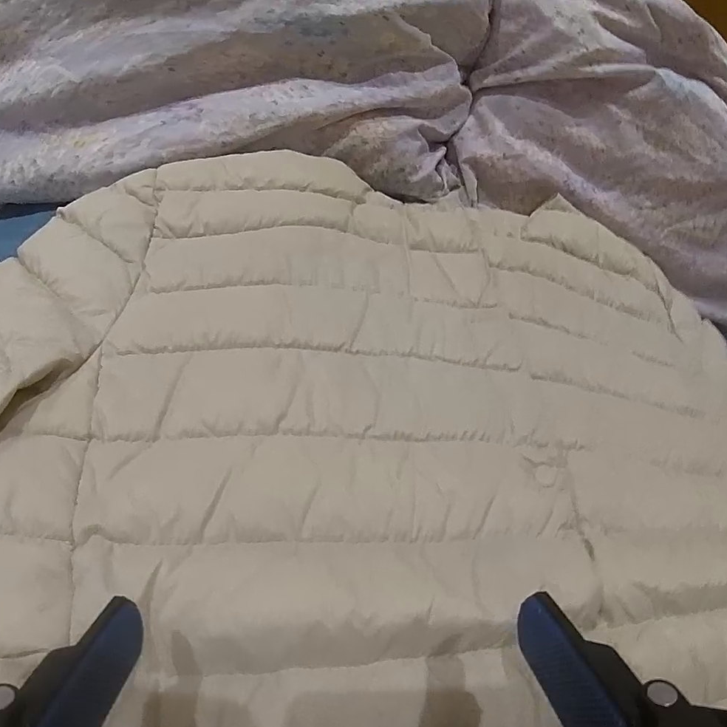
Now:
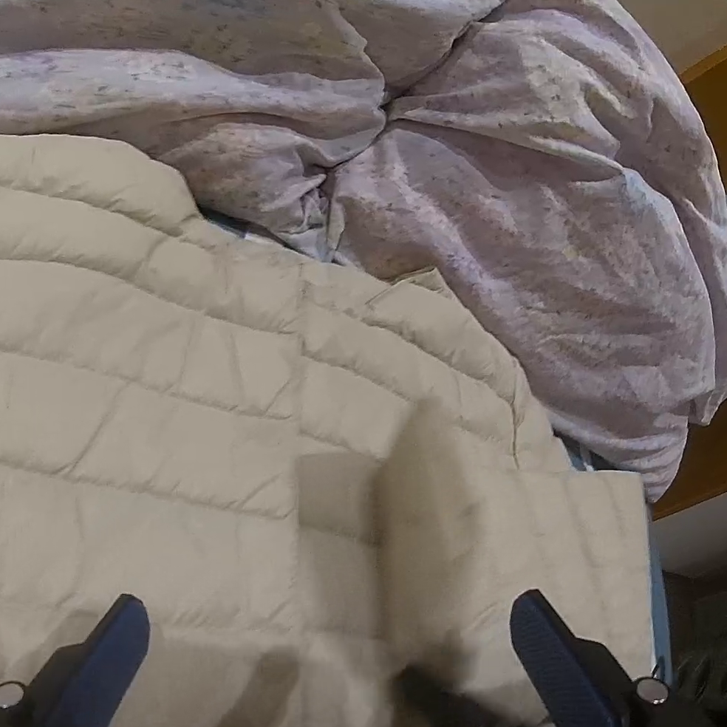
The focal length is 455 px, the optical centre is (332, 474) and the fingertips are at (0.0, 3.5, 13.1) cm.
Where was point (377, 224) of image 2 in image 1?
[501, 172]
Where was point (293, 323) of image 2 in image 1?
[474, 244]
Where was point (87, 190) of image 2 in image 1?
[282, 181]
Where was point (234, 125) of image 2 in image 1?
[366, 121]
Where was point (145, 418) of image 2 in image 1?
[395, 310]
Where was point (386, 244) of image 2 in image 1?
[514, 186]
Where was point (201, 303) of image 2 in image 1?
[402, 240]
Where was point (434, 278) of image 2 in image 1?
[561, 202]
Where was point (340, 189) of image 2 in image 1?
[462, 153]
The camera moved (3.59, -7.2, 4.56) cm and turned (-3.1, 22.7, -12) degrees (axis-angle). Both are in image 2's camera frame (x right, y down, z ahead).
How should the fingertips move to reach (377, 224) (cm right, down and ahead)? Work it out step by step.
In image 1: (501, 172)
Lens distortion: too large to triangulate
Estimated depth ≈ 27.5 cm
Right of the camera ≈ 3.0 cm
Down from the camera ≈ -16.9 cm
Offset = (right, down, depth) - fingertips = (3.0, -16.9, 27.5) - (0.0, 3.5, 13.1) = (3.0, -20.4, 14.4) cm
Between the fingers? no
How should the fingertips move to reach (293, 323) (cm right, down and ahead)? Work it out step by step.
In image 1: (474, 244)
Lens distortion: too large to triangulate
Estimated depth ≈ 21.8 cm
Right of the camera ≈ -2.0 cm
Down from the camera ≈ -7.5 cm
Offset = (right, down, depth) - fingertips = (-2.0, -7.5, 21.8) - (0.0, 3.5, 13.1) = (-2.0, -11.0, 8.7) cm
Between the fingers? no
